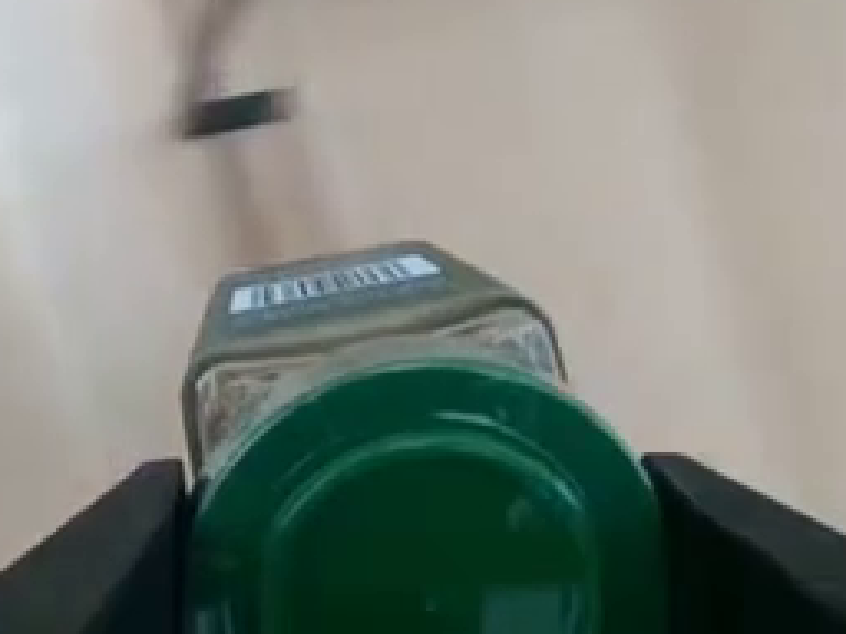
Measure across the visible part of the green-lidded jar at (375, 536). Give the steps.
Physical size ≈ 4.1 cm
Edge pixels: (190, 536), (662, 536)
Size in the image = 662 − 190 = 472 px
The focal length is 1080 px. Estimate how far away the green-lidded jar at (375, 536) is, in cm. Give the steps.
Depth = focal length × physical size / size in the image = 1080 × 4.1 / 472 = 9.4 cm
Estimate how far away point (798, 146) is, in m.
0.263
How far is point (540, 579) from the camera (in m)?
0.090
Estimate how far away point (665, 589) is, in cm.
9.5
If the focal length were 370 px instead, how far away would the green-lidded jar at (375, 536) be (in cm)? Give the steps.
Depth = focal length × physical size / size in the image = 370 × 4.1 / 472 = 3.2 cm
